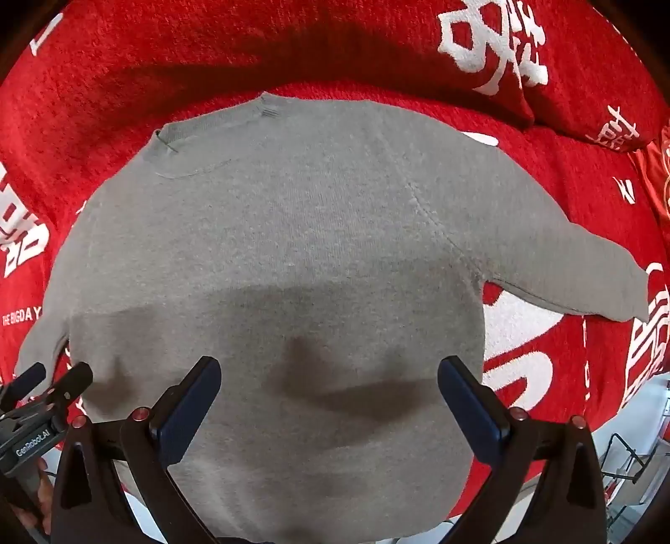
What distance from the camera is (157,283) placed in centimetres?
16.6

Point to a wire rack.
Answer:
(628, 460)

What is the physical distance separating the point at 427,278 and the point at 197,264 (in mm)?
157

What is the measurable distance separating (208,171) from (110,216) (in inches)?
4.72

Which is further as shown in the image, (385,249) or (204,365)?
(385,249)

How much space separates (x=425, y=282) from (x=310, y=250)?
76 mm

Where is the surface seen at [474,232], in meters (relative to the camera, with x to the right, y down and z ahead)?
(0.105, -0.034, 0.163)

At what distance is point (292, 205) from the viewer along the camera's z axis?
0.170m

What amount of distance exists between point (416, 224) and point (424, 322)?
65 mm

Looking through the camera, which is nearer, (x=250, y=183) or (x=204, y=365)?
(x=204, y=365)

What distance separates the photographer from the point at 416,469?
13.1 cm

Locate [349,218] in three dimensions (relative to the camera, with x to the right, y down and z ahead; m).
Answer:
(0.014, -0.041, 0.167)

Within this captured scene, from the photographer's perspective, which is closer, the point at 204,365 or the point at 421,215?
the point at 204,365

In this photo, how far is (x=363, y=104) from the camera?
0.591ft

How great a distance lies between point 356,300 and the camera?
15.7cm

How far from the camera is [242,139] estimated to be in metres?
0.182

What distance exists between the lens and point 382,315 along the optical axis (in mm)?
155

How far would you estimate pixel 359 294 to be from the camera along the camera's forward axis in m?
0.158
